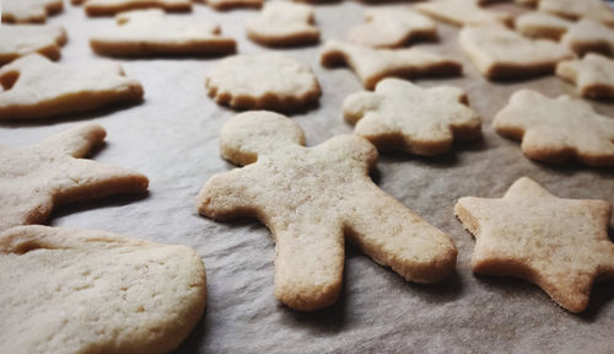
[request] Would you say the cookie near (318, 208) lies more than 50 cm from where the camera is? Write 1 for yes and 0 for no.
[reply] 0
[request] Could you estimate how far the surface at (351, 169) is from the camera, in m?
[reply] 0.227 m.
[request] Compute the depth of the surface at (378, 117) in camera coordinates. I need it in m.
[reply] 0.253 m.
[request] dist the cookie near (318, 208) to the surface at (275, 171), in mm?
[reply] 20 mm.
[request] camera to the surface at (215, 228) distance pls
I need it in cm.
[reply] 21.6 cm.
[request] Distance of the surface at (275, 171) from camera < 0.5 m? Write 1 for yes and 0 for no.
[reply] 1
